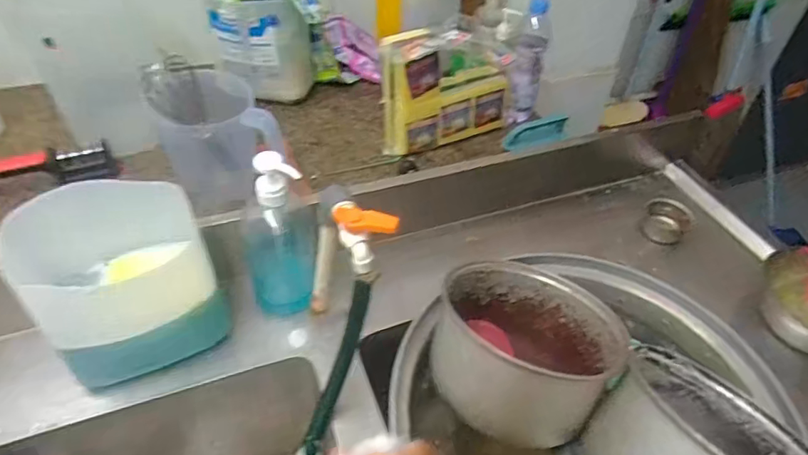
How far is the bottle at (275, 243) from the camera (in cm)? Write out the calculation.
Endpoints: (279, 153), (279, 316)
Real span: about 20.7 cm
Span in pixels = 316 - 153 = 163 px
Focal length: about 530 px
Depth = focal length * real span / span in pixels = 530 * 20.7 / 163 = 67.3 cm
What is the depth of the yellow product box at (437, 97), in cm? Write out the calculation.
Endpoints: (381, 91), (506, 92)
Real span: about 22.5 cm
Span in pixels = sqrt((506 - 381)^2 + (92 - 91)^2) = 125 px
Depth = focal length * real span / span in pixels = 530 * 22.5 / 125 = 95.4 cm
